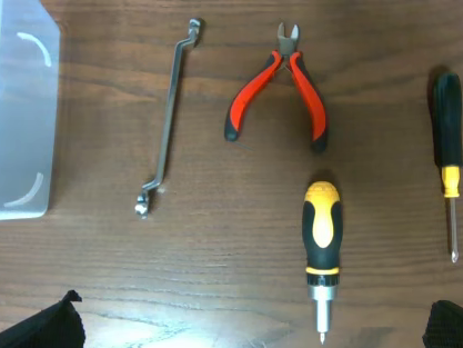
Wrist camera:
**Question:** What's the range from the camera to the wrench seen at [193, 28]? Answer in meters.
**Answer:** 0.296 m.

**Question:** Before I go further, how long is the yellow-and-black screwdriver seen at [322, 221]? Answer in meters.
**Answer:** 0.123 m.

**Question:** For a two-finger grasp, how wide is the yellow-and-black screwdriver seen at [322, 221]? Answer in meters.
**Answer:** 0.022 m.

**Question:** Please give distance of the wrench seen at [193, 28] from the yellow-and-black screwdriver seen at [322, 221]. Answer in meters.
**Answer:** 0.189 m.

